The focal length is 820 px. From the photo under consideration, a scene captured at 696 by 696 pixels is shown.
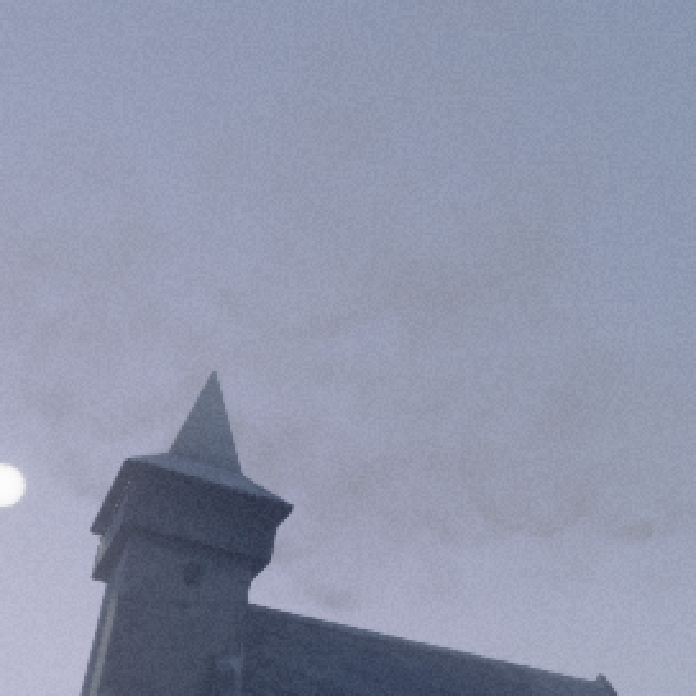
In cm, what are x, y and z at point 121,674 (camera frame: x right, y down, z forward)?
(-503, 739, 1713)

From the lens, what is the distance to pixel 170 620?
18332 millimetres

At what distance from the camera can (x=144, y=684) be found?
17.2 m

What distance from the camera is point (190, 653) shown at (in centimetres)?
1805

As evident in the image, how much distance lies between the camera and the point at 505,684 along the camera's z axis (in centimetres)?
2223

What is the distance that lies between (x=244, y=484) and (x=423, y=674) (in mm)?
7159

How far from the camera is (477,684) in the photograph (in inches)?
853

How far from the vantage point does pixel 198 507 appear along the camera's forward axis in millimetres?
20187

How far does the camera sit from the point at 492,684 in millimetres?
21971

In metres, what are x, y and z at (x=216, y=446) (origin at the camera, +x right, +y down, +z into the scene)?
(-3.66, 3.08, 22.85)

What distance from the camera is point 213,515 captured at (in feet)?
66.5

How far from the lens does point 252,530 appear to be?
67.2 ft

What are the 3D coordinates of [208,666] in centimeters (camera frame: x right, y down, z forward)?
(-327, 760, 1803)

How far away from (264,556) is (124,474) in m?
4.03
